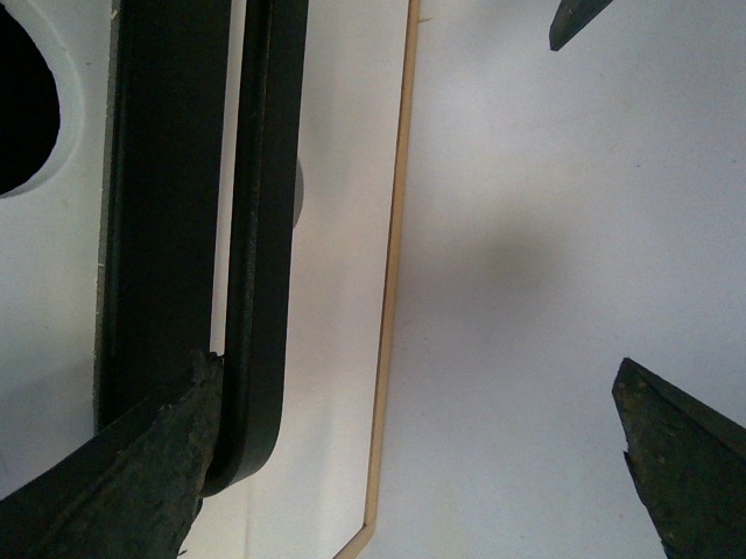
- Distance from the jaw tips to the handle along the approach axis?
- 0.5cm along the approach axis.
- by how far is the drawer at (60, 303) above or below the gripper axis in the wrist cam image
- Shift 2.0cm up to line up.
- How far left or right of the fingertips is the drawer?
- About 7.0cm to the left, I think.
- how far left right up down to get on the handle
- About 3.1cm to the left and 3.0cm up.
